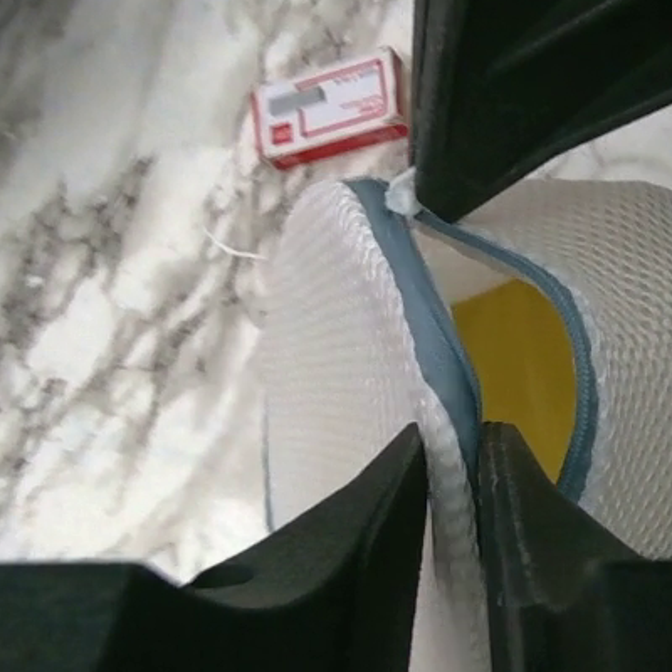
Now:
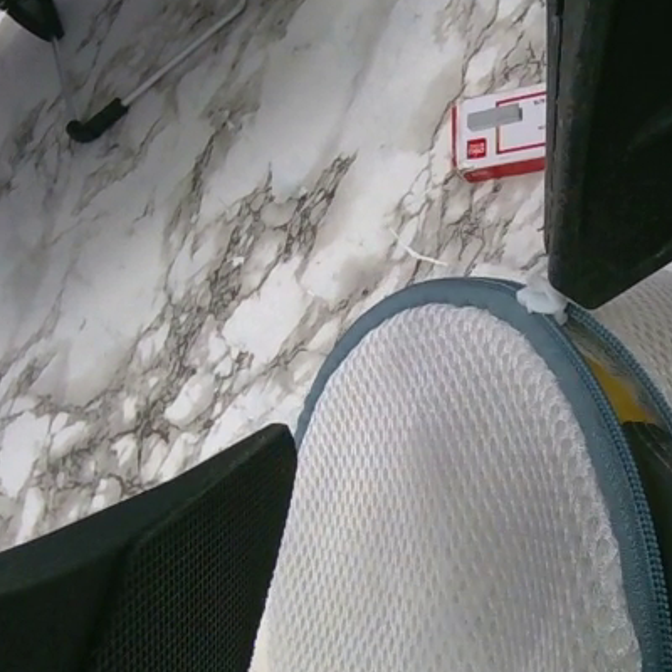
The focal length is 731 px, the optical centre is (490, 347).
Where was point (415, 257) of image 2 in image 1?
[231, 254]
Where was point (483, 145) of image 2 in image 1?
[288, 130]
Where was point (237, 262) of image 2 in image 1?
[35, 283]
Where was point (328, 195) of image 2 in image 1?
[130, 200]
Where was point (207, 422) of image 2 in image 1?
[18, 462]
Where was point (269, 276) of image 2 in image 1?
[73, 293]
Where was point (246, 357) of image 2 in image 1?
[56, 384]
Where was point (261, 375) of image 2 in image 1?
[75, 401]
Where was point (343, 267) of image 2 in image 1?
[155, 274]
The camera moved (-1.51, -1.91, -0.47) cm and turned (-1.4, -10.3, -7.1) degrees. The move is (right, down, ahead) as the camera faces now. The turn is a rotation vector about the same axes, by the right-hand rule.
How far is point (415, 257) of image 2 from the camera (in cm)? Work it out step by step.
Match in image 1: (231, 254)
Lens distortion: small
Without the rotation = (231, 254) rotated by (1.4, 10.3, 7.1) degrees = (384, 218)
Disparity in y = 218 - 257 = -39 px
Pixels from centre = 218 - 347 = -129 px
Depth = (focal length * move down - pixels from centre * move ahead) / disparity = (731 * (-1.91) - (-129) * (-0.47)) / (-39) = (-1396.21 - 60.63) / (-39) = -1456.84 / (-39) = 37.4 cm
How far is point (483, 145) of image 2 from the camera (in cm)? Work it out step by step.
Match in image 1: (288, 130)
Lens distortion: small
Without the rotation = (288, 130) rotated by (1.4, 10.3, 7.1) degrees = (451, 102)
Disparity in y = 102 - 145 = -43 px
Pixels from centre = 102 - 347 = -245 px
Depth = (focal length * move down - pixels from centre * move ahead) / disparity = (731 * (-1.91) - (-245) * (-0.47)) / (-43) = (-1396.21 - 115.15) / (-43) = -1511.36 / (-43) = 35.1 cm
